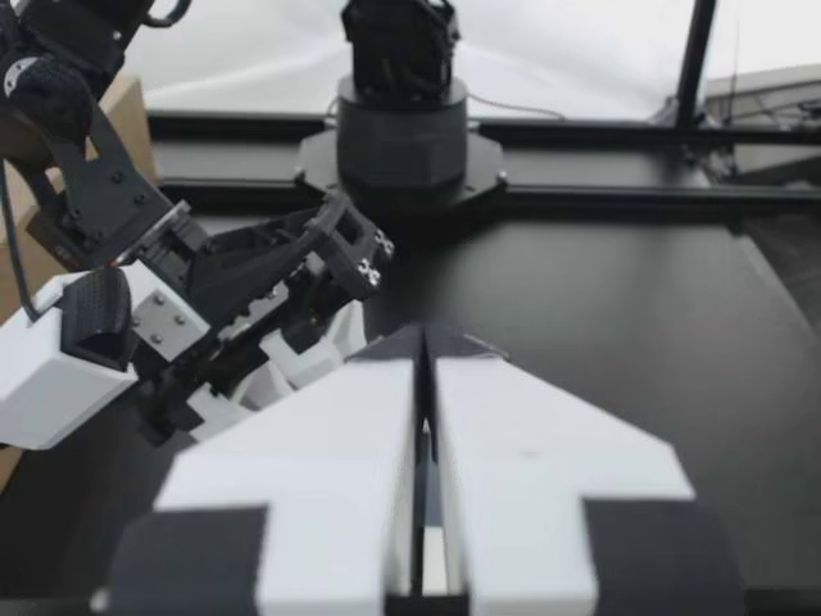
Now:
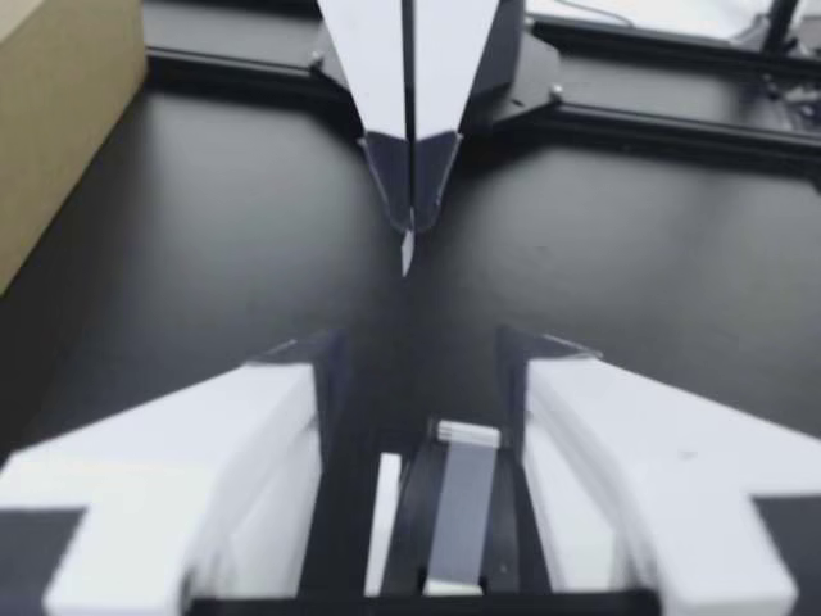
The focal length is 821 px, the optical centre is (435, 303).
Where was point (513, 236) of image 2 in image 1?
[481, 293]
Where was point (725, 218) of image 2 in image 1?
[658, 260]
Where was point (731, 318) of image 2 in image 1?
[670, 336]
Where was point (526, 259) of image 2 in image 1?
[493, 309]
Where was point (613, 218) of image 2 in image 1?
[564, 270]
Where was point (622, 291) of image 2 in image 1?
[576, 325]
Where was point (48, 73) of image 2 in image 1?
hidden
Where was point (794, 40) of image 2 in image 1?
[702, 114]
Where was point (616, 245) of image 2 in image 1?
[568, 291]
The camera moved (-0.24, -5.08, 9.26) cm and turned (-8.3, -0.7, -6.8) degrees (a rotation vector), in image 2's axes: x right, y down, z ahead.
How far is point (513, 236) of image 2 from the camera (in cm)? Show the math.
Same point in image 1: (481, 293)
Lens distortion: small
With the camera's turn undone = (481, 293) rotated by (8.3, 0.7, 6.8) degrees = (500, 179)
Shift in y = 179 − 236 = -57 px
Pixels from centre = 179 − 303 = -124 px
Depth = (focal length × move down − pixels from centre × move ahead) ÷ shift = (821 × (-5.08) − (-124) × 9.26) ÷ (-57) = (-4170.68 − (-1148.24)) ÷ (-57) = -3022.44 ÷ (-57) = 53.0 cm
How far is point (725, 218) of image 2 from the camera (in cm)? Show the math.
Same point in image 1: (658, 260)
Lens distortion: small
With the camera's turn undone = (658, 260) rotated by (8.3, 0.7, 6.8) degrees = (683, 167)
Shift in y = 167 − 218 = -51 px
Pixels from centre = 167 − 303 = -136 px
Depth = (focal length × move down − pixels from centre × move ahead) ÷ shift = (821 × (-5.08) − (-136) × 9.26) ÷ (-51) = (-4170.68 − (-1259.36)) ÷ (-51) = -2911.32 ÷ (-51) = 57.1 cm
